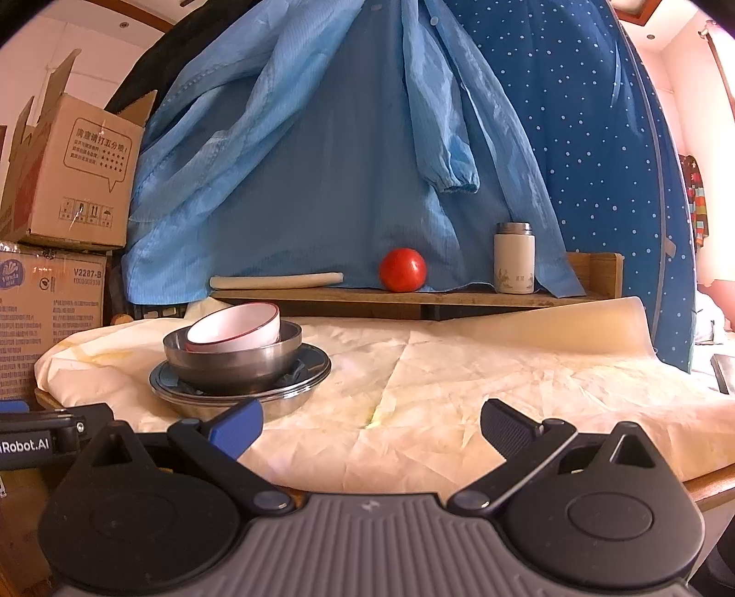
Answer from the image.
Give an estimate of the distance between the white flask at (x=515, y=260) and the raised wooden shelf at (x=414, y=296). roughly 6.6 in
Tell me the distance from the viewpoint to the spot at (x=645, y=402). roughly 9.1 in
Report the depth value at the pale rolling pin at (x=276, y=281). roughly 22.0 in
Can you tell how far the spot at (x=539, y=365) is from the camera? roughly 14.2 in
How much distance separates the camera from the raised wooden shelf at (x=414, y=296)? roughly 19.4 in
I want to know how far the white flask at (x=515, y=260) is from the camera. roughly 18.8 in
